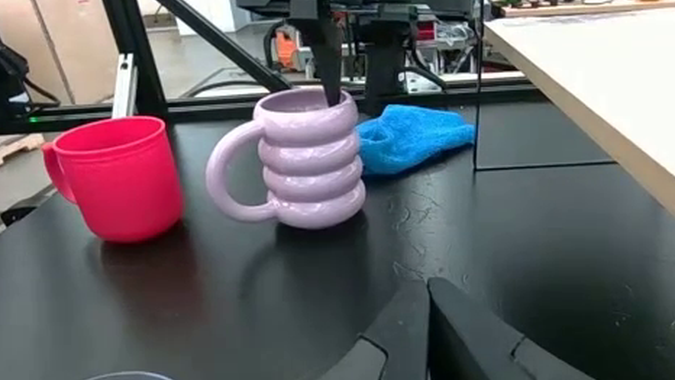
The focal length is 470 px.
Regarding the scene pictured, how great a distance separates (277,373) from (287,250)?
0.431 ft

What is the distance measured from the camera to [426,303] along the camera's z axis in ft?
0.279

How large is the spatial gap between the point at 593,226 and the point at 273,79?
1.656 ft

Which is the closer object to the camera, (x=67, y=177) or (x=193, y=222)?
(x=67, y=177)

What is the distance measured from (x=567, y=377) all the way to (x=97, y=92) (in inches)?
157.56

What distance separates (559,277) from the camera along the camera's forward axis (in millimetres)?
317

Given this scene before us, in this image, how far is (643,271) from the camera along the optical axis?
1.020ft

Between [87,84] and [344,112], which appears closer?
[344,112]

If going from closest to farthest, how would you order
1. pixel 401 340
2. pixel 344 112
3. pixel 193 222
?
pixel 401 340
pixel 344 112
pixel 193 222

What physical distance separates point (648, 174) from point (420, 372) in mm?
130

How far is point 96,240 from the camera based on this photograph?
1.450 feet

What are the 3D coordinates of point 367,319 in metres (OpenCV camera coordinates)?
(0.020, 0.086, 0.304)

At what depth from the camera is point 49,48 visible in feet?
11.038

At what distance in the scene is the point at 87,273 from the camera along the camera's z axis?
39.2cm

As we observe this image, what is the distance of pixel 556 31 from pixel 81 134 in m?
0.402

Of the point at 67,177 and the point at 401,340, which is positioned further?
the point at 67,177

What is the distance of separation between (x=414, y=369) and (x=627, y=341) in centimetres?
26.2

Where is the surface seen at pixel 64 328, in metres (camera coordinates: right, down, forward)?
(-0.188, 0.096, 0.334)

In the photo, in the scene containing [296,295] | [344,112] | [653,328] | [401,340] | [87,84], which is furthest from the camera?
[87,84]

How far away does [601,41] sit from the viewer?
30.2 centimetres

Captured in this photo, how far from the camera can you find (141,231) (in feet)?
1.374

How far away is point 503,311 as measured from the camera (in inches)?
11.60

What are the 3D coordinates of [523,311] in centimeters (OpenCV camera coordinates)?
(12.2, 7.9, 29.2)
